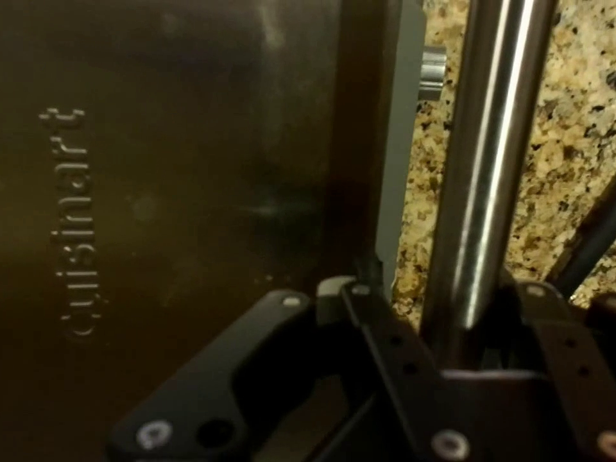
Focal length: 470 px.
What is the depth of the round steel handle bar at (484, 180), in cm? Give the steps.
True span ≈ 1.9 cm
Endpoints: (444, 173), (517, 187)
Apparent span = √((517 - 444)² + (187 - 173)²) = 74 px
Depth = focal length · true span / apparent span = 470 · 1.9 / 74 = 12.1 cm
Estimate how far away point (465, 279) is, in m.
0.126
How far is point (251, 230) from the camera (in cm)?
16.9
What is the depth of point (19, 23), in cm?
13.2
